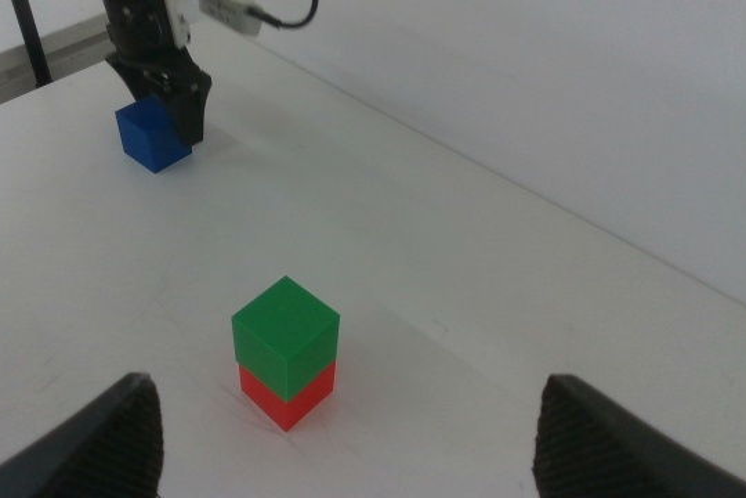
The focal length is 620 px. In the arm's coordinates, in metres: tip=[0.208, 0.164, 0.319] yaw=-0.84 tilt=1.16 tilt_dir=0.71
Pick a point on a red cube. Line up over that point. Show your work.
Red cube: pixel (307, 397)
Going straight down, the gripper lands: below the image
Gap right in the image: about 0.000 m
Gap up in the image: about 0.189 m
Image right, in the arm's axes = (cos(yaw), sin(yaw)) = (cos(-0.84), sin(-0.84)) = (0.667, -0.745)
Image up, in the arm's axes = (-sin(yaw), cos(yaw)) = (0.745, 0.667)
Move = gap right * image right + gap up * image up = 0.000 * (0.667, -0.745) + 0.189 * (0.745, 0.667) = (0.141, 0.126) m
Goal = tip + move = (0.208, 0.164) + (0.141, 0.126) = (0.349, 0.290) m
Distance to move = sqrt(0.141^2 + 0.126^2) = 0.189 m
Lined up already (within 0.02 m)? 0.189 >= 0.02, so no
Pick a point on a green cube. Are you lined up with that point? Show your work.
Green cube: pixel (283, 332)
Going straight down, the gripper lands: below the image
Gap right in the image: about -0.018 m
Gap up in the image: about 0.187 m
Image right, in the arm's axes = (cos(yaw), sin(yaw)) = (cos(-0.84), sin(-0.84)) = (0.667, -0.745)
Image up, in the arm's axes = (-sin(yaw), cos(yaw)) = (0.745, 0.667)
Move = gap right * image right + gap up * image up = -0.018 * (0.667, -0.745) + 0.187 * (0.745, 0.667) = (0.127, 0.138) m
Goal = tip + move = (0.208, 0.164) + (0.127, 0.138) = (0.335, 0.302) m
Distance to move = sqrt(0.127^2 + 0.138^2) = 0.188 m
Lined up (within 0.02 m)? 0.188 >= 0.02, so no
